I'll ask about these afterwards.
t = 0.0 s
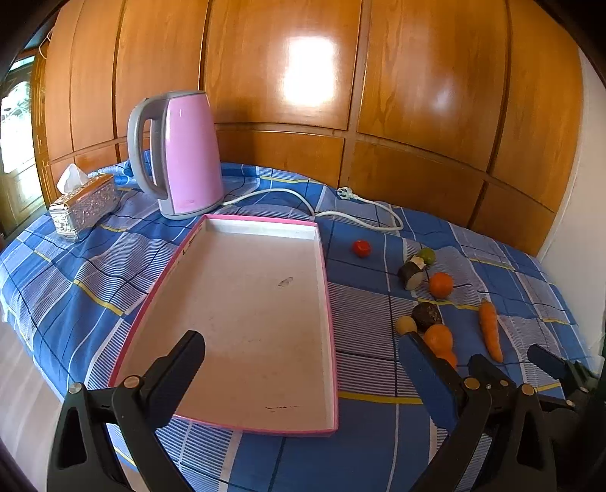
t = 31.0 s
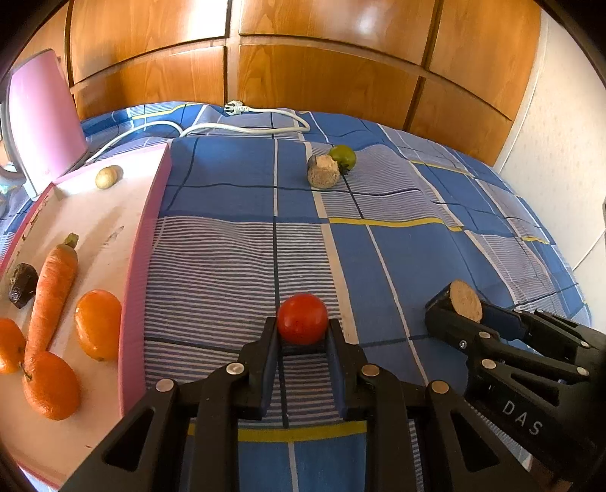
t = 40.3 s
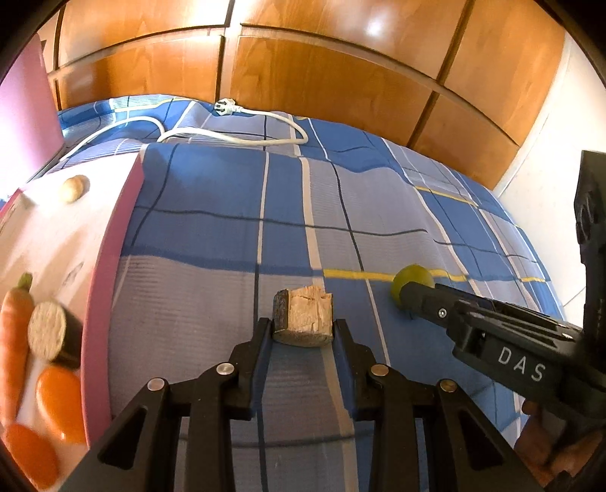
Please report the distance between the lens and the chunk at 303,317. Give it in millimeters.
110 millimetres.
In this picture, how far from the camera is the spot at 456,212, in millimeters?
282 millimetres.
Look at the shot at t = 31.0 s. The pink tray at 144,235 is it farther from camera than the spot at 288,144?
No.
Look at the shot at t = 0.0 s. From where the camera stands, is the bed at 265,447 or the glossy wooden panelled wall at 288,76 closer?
The bed.
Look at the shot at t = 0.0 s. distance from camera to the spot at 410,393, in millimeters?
184 millimetres.
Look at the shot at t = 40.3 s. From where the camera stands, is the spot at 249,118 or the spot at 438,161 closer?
The spot at 249,118.
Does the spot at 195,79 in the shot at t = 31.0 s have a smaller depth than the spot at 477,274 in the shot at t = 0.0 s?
Yes.
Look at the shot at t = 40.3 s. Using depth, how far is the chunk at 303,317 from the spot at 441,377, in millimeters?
110 millimetres.
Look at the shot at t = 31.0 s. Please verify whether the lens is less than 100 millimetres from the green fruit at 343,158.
No.
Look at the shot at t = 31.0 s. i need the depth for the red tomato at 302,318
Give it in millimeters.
107 millimetres.
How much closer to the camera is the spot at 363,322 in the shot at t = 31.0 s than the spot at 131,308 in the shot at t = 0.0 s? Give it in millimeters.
86 millimetres.
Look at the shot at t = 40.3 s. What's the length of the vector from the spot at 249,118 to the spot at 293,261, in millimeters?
261 millimetres.
